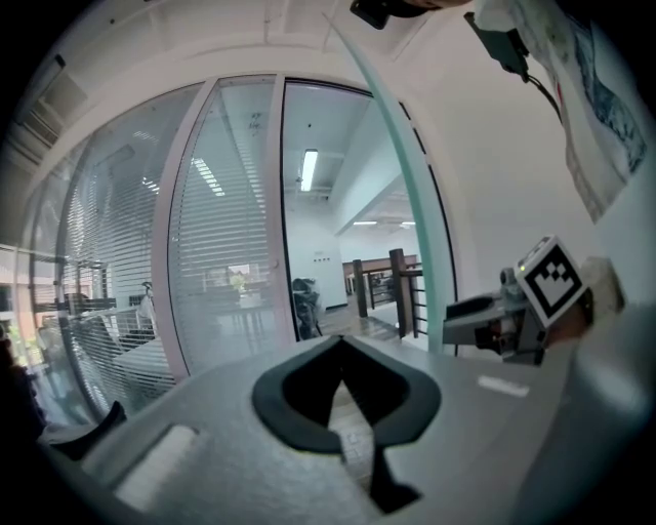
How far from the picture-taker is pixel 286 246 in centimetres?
50.9

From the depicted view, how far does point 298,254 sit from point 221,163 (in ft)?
11.641

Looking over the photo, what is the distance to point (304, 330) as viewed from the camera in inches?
65.19

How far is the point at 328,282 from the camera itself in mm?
4074

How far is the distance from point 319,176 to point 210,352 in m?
3.903

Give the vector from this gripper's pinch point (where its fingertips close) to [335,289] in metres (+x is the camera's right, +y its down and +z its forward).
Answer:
(0.066, 0.737, 3.997)

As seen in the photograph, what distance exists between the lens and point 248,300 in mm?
445

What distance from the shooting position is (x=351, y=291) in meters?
4.285

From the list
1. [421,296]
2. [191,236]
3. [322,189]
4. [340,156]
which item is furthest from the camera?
[322,189]

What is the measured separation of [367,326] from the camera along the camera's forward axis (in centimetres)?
251.0

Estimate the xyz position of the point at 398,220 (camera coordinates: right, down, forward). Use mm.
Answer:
(1915, -1160, 4271)

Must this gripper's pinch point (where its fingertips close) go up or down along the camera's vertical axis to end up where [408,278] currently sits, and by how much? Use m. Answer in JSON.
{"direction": "down", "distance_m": 0.161}

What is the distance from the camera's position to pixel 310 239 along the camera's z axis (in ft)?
13.347

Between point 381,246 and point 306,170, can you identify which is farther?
point 381,246

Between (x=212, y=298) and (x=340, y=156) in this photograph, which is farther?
(x=340, y=156)

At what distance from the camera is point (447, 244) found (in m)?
0.730

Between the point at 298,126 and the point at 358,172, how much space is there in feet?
4.330

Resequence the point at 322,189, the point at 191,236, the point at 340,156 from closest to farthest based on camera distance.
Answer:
the point at 191,236 < the point at 340,156 < the point at 322,189

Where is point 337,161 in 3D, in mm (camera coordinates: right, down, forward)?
(104, -2178, 3058)

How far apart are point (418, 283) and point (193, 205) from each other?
6.413ft

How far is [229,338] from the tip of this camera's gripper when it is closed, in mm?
496

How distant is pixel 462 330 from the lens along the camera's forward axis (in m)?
0.138

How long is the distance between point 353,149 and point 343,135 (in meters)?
0.310

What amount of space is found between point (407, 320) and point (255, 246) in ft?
6.208

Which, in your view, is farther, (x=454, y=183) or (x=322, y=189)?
(x=322, y=189)

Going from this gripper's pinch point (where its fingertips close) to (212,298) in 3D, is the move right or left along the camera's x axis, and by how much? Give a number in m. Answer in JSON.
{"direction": "left", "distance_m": 0.389}

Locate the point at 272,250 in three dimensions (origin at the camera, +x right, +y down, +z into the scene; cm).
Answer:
(-19.6, -3.1, 47.8)
